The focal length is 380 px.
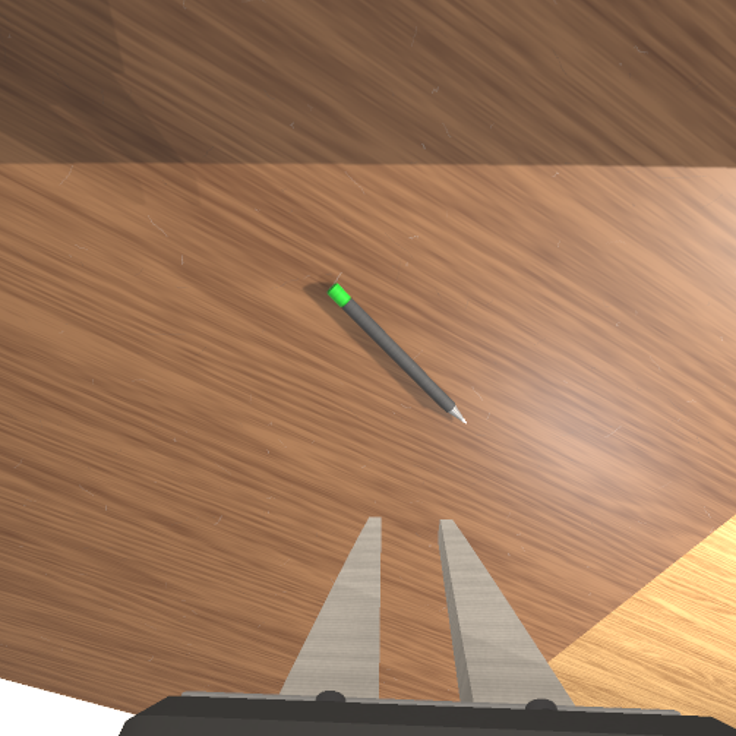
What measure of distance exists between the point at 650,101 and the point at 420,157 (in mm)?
99

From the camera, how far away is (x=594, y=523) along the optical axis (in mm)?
257

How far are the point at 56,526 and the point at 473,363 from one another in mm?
313

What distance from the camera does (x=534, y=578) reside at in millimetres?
280

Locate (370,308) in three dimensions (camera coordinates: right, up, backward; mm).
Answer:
(2, 32, -203)

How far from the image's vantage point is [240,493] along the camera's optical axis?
0.26 meters

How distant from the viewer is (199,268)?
199 millimetres

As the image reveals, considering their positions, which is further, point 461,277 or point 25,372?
point 25,372

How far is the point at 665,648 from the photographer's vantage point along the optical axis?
1.33 metres

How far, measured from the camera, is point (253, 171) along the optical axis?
0.592 feet

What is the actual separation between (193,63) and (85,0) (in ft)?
0.14

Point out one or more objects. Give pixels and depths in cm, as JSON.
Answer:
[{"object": "pen", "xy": [392, 350], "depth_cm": 20.4}]

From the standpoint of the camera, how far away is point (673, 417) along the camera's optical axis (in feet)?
0.73

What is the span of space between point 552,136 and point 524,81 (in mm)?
25

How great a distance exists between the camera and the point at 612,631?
130.0 centimetres

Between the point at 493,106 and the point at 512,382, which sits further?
the point at 512,382

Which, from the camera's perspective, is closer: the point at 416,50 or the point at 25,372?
the point at 416,50

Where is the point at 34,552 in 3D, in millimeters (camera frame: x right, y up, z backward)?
(-251, -139, -285)
